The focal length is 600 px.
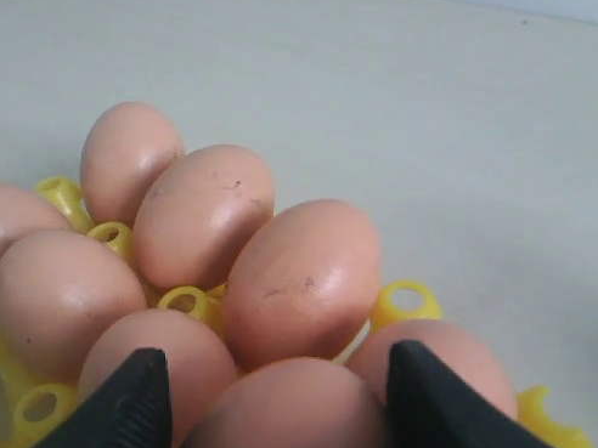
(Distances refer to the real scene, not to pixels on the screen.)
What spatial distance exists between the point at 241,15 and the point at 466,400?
0.384 meters

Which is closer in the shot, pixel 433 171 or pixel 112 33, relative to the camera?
pixel 433 171

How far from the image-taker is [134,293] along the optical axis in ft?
0.604

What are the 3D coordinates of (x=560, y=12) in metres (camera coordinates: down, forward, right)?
(-0.130, 0.379, 0.160)

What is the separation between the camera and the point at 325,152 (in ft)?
1.014

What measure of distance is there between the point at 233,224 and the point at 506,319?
11.0cm

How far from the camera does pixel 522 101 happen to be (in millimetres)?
324

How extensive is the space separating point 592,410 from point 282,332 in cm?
11.1

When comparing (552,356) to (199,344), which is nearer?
(199,344)

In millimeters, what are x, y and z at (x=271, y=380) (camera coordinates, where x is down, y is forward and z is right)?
(27, 104, -5)

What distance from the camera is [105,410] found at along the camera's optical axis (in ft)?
0.294

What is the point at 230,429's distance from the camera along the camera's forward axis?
97 millimetres

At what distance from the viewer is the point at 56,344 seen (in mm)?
168

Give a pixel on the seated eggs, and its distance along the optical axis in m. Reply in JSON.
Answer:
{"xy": [203, 209], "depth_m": 0.188}

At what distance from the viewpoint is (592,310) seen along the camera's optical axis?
228 mm

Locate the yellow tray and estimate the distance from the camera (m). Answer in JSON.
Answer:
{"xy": [411, 300], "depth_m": 0.188}

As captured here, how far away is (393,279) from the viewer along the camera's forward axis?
246 mm

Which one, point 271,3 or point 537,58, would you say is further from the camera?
point 271,3

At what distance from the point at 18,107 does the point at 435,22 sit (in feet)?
0.886
